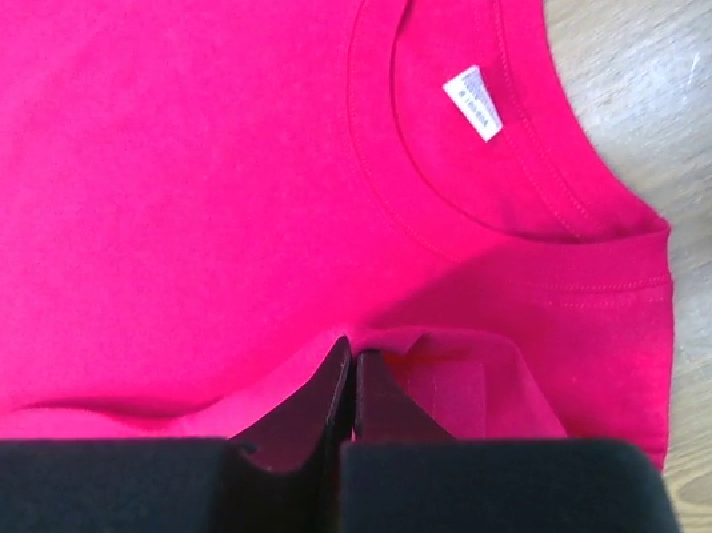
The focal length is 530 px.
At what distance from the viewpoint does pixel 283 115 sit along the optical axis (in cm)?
25.2

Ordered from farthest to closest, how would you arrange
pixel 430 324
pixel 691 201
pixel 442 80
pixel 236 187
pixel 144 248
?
pixel 144 248
pixel 236 187
pixel 430 324
pixel 442 80
pixel 691 201

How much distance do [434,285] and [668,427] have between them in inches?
4.48

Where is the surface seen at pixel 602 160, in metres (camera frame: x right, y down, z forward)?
(0.097, -0.042, 0.203)

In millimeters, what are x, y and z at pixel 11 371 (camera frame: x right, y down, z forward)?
(-240, 73, 368)

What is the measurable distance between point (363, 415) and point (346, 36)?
0.627 feet

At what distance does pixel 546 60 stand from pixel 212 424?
0.817ft

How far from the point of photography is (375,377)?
112 mm

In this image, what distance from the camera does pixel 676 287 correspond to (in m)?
0.200

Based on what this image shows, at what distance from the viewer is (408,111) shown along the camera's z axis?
0.749ft

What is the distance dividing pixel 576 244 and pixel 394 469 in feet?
0.640

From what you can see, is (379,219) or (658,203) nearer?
(658,203)

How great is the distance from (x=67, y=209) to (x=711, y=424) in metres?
0.351

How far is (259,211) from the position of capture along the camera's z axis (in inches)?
10.48

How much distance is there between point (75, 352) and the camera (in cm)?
33.9

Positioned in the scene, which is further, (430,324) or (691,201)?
(430,324)

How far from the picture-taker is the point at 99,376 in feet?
1.097

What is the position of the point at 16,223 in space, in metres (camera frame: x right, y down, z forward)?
(-0.215, -0.027, 0.337)

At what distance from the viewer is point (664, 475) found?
0.700 feet

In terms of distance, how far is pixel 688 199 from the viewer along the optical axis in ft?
0.635

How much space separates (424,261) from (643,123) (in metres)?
0.103

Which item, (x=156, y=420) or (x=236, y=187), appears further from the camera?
(x=156, y=420)

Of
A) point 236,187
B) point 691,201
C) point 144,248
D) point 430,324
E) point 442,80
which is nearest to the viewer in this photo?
point 691,201
